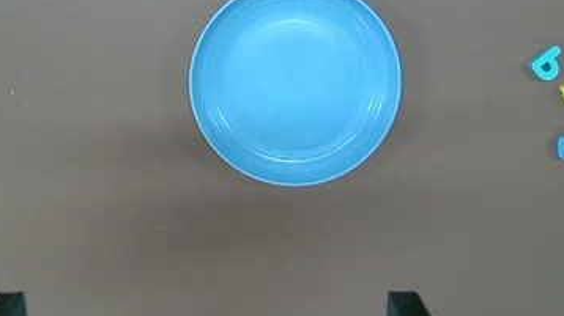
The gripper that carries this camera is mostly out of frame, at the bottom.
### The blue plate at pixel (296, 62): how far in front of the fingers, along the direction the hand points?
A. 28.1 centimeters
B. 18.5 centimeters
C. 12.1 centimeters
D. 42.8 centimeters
D

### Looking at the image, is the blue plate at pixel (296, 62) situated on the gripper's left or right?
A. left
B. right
B

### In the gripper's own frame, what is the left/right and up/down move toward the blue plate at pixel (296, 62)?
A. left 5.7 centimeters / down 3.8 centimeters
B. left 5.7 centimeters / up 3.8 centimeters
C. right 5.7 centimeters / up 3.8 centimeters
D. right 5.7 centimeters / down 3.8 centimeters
C

